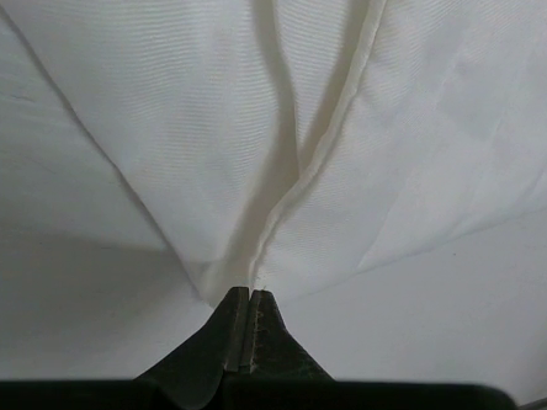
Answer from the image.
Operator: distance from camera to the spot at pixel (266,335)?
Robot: 10.1 centimetres
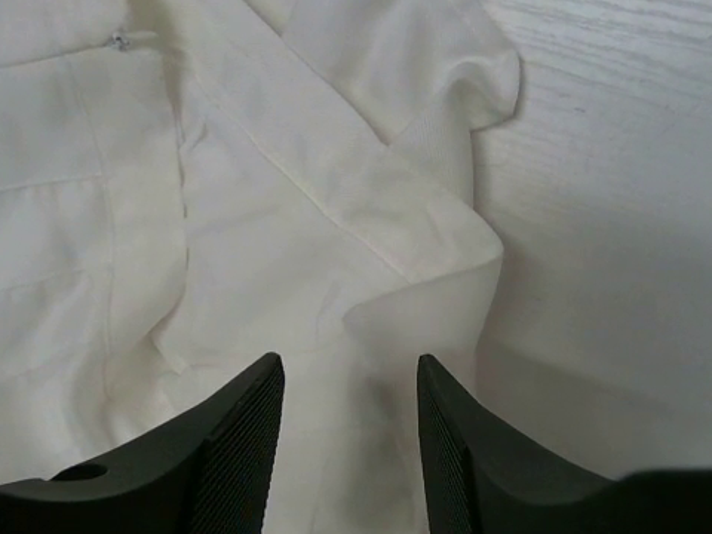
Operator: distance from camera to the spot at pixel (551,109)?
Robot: 18.8 centimetres
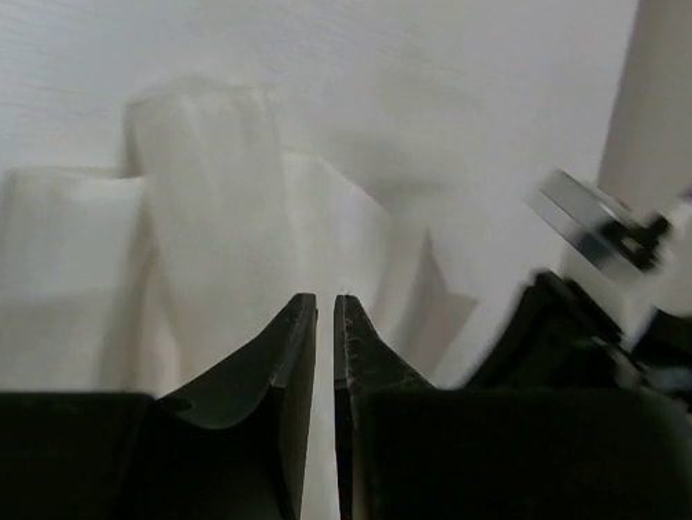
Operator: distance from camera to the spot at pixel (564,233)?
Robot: 25.4 centimetres
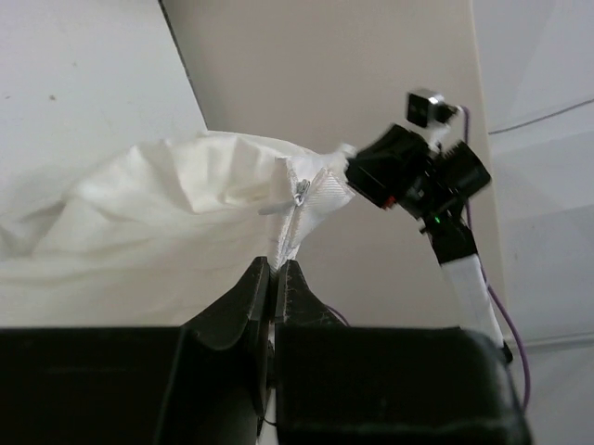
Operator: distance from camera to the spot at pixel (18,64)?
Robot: 37.2 centimetres
